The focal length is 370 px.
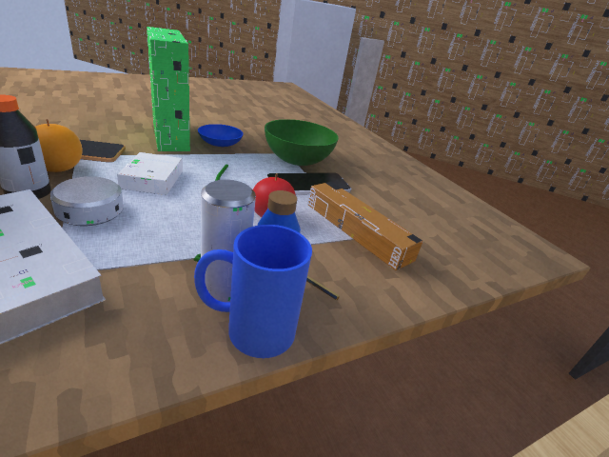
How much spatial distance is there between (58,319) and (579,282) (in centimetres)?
276.0

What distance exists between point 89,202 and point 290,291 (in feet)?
1.052

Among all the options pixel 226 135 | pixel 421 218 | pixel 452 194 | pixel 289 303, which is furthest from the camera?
pixel 226 135

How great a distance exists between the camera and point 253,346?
13.98 inches

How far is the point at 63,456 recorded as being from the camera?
0.930 ft

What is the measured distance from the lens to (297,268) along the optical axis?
0.312 meters

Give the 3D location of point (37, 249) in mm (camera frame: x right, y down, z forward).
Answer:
(-284, 23, 393)

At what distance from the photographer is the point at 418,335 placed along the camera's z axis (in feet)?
1.484

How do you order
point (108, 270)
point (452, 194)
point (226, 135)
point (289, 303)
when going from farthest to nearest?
point (226, 135) → point (452, 194) → point (108, 270) → point (289, 303)

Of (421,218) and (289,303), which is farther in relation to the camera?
(421,218)

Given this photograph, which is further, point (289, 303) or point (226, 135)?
point (226, 135)

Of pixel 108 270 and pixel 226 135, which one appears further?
pixel 226 135

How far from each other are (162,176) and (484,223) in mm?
573

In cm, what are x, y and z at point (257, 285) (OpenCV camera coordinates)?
(-4.0, 4.8, 31.4)

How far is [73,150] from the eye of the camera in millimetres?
579

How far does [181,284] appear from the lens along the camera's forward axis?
432 millimetres

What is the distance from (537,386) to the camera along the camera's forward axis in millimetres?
1571

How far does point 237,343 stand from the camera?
36.5 centimetres

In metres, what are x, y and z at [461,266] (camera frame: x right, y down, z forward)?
(0.235, 0.056, 0.553)

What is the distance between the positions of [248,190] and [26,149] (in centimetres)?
34.6

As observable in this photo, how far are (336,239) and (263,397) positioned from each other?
3.286 feet

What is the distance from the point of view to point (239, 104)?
3.558 ft

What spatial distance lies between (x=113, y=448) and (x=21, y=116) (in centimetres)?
106.0
